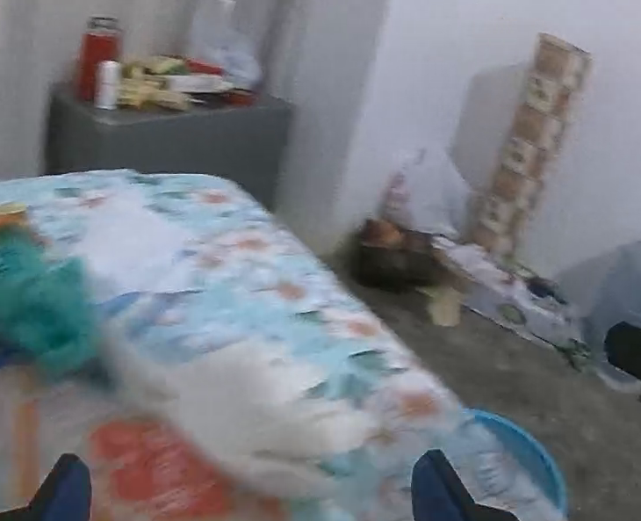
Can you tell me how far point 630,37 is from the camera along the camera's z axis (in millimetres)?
1343

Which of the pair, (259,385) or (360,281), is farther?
(360,281)

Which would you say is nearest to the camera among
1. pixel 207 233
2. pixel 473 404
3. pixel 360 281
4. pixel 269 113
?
pixel 207 233

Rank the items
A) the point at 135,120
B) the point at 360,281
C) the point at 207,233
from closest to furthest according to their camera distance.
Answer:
the point at 207,233, the point at 135,120, the point at 360,281

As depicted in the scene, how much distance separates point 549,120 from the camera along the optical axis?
1.426 metres

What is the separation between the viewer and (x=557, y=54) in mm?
1356

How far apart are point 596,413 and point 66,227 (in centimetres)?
132.2

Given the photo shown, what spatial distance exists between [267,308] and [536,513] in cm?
25.2

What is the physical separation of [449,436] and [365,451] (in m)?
0.071

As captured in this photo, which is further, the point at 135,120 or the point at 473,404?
the point at 473,404

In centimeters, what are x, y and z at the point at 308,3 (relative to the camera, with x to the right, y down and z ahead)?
(-1.6, -74.5, 144.4)

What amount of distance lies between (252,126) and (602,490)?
1.181 metres

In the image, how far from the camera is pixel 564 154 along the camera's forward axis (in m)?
1.581

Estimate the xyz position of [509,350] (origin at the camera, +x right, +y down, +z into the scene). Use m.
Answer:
(0.518, 0.230, 1.392)

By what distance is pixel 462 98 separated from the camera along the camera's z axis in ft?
5.693

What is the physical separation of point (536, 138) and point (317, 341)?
1.308 m

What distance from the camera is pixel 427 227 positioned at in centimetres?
164.4

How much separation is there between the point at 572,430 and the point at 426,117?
1013 mm

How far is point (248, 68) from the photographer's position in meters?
1.437

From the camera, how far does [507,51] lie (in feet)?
5.378

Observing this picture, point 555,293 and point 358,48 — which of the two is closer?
point 358,48

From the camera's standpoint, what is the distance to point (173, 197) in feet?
1.837

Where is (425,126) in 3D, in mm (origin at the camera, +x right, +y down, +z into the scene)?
(338, -430, 1667)
